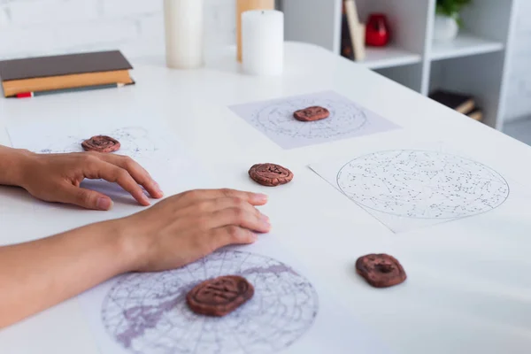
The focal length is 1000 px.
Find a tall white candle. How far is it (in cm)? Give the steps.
Position in the image: (263, 42)
Edge pixels: (262, 10), (263, 74)
Apparent span = √((263 - 262)² + (74 - 10)²) = 64 px
Physical span ≈ 10.5 cm
Depth = focal length × physical span / apparent span = 1000 × 10.5 / 64 = 164.1 cm
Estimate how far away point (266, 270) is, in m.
1.102
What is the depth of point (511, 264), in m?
1.112
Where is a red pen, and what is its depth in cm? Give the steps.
Position in the image: (67, 90)
Edge pixels: (15, 96), (124, 84)
Apparent span = √((124 - 15)² + (96 - 84)²) = 110 px
Physical span ≈ 16.7 cm
Depth = focal length × physical span / apparent span = 1000 × 16.7 / 110 = 151.8 cm
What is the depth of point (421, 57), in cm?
220.9
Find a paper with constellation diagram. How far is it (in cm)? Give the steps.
Position in the image: (419, 187)
Edge pixels: (310, 167), (527, 196)
Apparent span = √((527 - 310)² + (196 - 167)²) = 219 px
Physical span ≈ 27.4 cm
Depth = focal length × physical span / apparent span = 1000 × 27.4 / 219 = 125.1 cm
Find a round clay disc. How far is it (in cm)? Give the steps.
Position in the image: (219, 296)
Edge pixels: (188, 303), (253, 287)
Apparent span = √((253 - 188)² + (303 - 287)²) = 67 px
Physical span ≈ 7.1 cm
Depth = focal length × physical span / apparent span = 1000 × 7.1 / 67 = 106.0 cm
